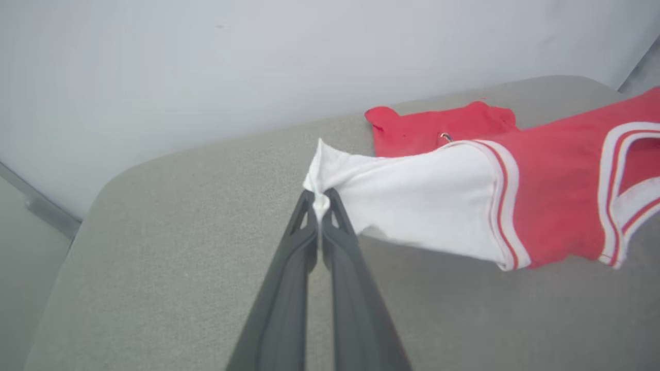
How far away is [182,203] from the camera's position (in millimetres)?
387

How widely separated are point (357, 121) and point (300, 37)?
224 millimetres

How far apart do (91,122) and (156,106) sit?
0.151m

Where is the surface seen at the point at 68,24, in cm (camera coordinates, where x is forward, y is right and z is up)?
(41.7, -46.3, 27.4)

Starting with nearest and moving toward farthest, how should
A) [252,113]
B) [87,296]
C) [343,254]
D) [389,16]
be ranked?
[343,254]
[87,296]
[389,16]
[252,113]

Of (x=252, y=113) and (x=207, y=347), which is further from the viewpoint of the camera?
(x=252, y=113)

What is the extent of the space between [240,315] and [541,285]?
333 mm

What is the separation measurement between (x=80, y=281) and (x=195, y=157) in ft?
0.804

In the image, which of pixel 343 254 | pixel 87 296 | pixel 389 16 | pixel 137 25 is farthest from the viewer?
pixel 389 16

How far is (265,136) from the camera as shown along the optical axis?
49.6cm

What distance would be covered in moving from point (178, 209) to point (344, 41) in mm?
475

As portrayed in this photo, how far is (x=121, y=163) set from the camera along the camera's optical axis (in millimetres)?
636

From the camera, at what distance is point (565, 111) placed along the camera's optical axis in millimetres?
463

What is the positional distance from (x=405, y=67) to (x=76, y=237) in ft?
2.477

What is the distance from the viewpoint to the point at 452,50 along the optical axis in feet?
2.097

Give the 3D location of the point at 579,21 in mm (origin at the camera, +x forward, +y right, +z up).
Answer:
(663, 706, 441)

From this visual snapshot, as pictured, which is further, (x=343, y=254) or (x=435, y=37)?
(x=435, y=37)

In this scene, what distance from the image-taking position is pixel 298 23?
513 mm

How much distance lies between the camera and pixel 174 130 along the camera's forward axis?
61.1 cm

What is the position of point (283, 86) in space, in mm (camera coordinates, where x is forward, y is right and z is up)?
(599, -108, 217)

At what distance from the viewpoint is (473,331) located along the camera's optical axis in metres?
0.250

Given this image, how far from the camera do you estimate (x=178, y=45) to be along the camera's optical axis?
1.600 ft
